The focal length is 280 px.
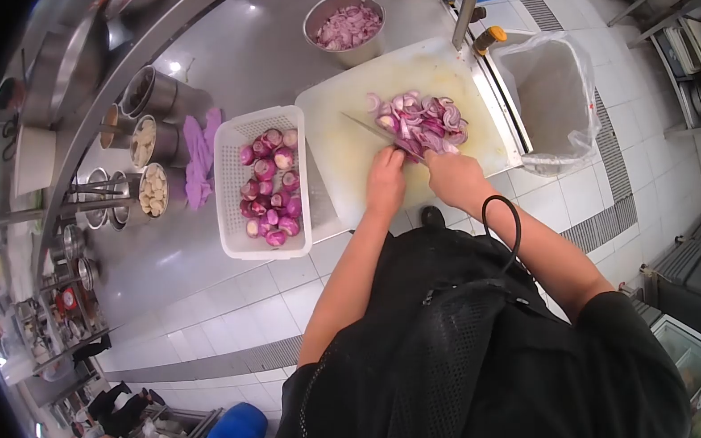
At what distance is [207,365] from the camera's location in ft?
5.85

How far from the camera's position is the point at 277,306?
160.1cm

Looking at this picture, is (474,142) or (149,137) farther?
(149,137)

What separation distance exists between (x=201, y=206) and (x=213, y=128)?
0.22 metres

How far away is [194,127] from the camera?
0.66 metres

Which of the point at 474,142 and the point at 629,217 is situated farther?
the point at 629,217

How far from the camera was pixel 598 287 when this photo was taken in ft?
0.79

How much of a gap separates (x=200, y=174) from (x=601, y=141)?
6.447ft

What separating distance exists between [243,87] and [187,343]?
2.10 m

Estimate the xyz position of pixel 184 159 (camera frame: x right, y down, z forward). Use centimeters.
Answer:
(-51.5, -18.2, 71.7)

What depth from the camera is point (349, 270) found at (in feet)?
1.51

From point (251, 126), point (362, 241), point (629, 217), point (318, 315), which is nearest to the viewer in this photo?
point (318, 315)

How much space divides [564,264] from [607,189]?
149.0 cm

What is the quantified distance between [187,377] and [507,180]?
290.7 cm

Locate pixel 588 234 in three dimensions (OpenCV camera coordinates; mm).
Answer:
(1357, 76, 1139)

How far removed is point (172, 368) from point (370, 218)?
8.724ft

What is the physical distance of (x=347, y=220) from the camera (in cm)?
60.2

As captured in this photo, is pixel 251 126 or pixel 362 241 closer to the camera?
pixel 362 241

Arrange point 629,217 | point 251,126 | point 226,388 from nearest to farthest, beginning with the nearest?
point 251,126, point 629,217, point 226,388

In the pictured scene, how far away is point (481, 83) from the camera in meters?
0.52

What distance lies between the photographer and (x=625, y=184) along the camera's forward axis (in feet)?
3.40

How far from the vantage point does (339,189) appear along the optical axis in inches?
23.21

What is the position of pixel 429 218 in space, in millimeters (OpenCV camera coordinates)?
(384, -3, 1297)
